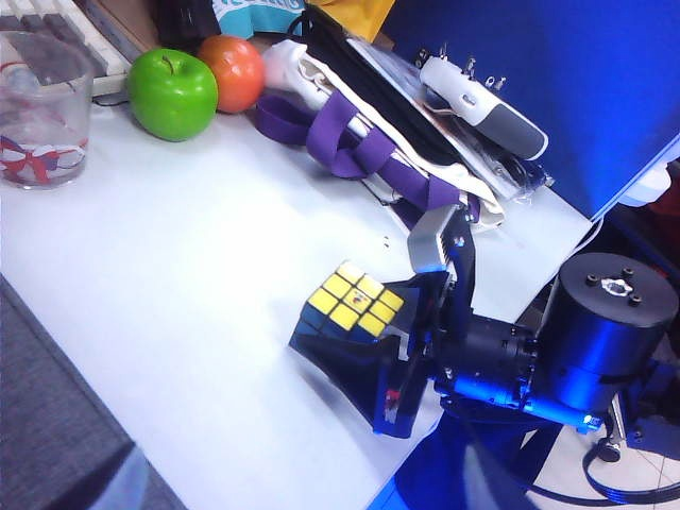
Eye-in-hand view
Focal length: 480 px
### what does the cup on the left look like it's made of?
it looks like clear glass or plastic.

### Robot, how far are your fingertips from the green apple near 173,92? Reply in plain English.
41 centimetres away.

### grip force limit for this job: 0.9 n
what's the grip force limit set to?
0.9 n

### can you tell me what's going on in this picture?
a black robot arm has its gripper around a puzzle cube on a white table, with apples, a clear cup, a bag with purple straps and other stuff nearby.

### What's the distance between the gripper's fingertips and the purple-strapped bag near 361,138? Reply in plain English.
44 centimetres from the fingertips.

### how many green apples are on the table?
just one

